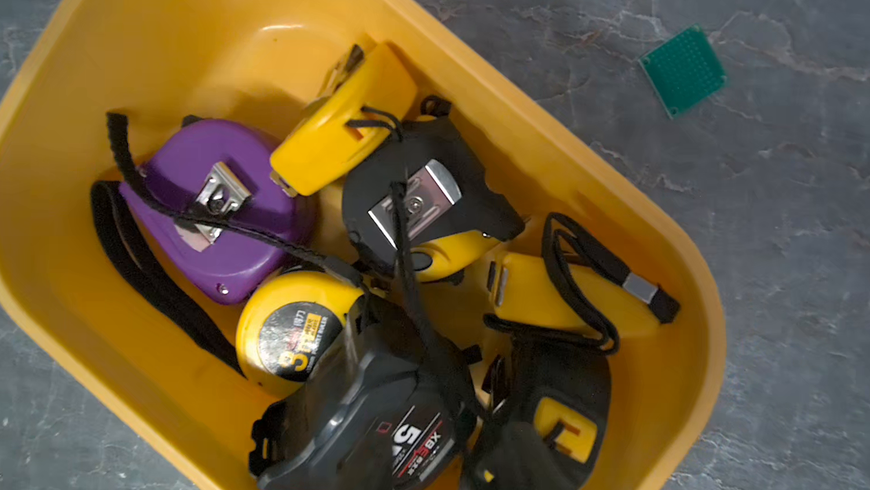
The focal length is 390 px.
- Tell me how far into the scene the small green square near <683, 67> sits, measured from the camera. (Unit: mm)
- approx. 181 mm
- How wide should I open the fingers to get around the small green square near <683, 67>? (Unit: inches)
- approx. 1.2 in
